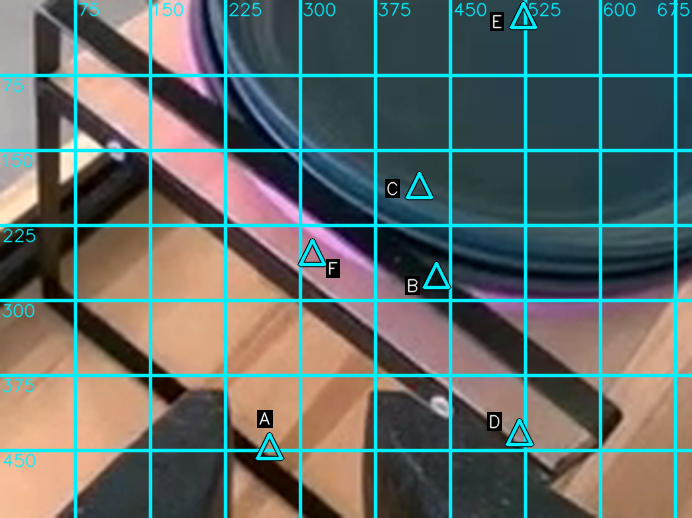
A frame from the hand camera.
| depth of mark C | 12.3in |
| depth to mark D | 12.3in |
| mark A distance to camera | 17.9in |
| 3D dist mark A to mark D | 6.5in |
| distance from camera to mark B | 11.6in |
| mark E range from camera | 14.1in |
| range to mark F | 12.9in |
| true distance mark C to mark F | 1.5in |
